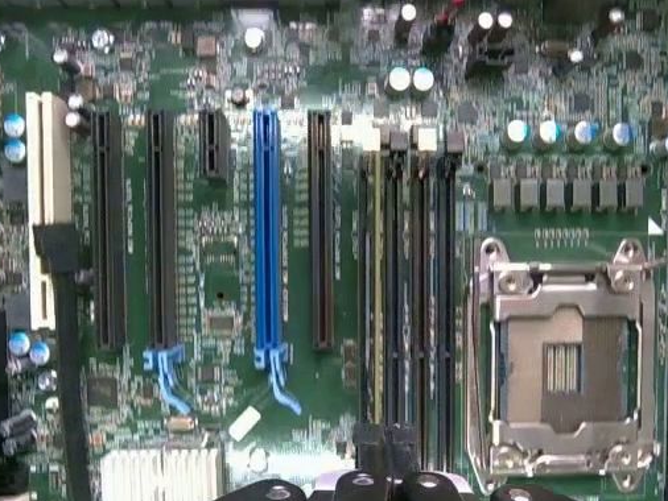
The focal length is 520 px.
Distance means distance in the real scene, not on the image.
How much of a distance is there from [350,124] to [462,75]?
0.159 ft

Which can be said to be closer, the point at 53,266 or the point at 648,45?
the point at 53,266

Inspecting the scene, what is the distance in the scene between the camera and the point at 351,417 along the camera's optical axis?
202 mm

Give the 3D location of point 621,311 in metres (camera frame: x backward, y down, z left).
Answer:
(-0.200, 0.024, -0.112)

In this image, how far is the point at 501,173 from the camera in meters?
0.20

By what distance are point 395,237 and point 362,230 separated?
0.01 meters

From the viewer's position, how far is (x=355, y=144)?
206 millimetres

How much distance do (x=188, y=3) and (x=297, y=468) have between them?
18.6cm

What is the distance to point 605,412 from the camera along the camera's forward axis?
201 mm

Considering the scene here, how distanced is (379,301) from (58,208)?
125 millimetres

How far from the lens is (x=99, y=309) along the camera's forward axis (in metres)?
0.20

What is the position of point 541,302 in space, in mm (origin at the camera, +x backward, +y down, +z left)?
(-200, 20, -81)

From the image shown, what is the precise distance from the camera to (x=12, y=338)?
7.69 inches

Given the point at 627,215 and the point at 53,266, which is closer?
the point at 53,266

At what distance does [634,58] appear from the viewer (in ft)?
0.68

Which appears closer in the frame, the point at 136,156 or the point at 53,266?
the point at 53,266

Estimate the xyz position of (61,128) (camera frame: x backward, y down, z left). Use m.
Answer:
(-0.196, -0.045, 0.101)

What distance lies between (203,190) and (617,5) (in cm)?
17.9

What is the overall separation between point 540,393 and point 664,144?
0.354ft

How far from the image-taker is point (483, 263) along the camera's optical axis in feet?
0.67

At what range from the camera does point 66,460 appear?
0.20 meters
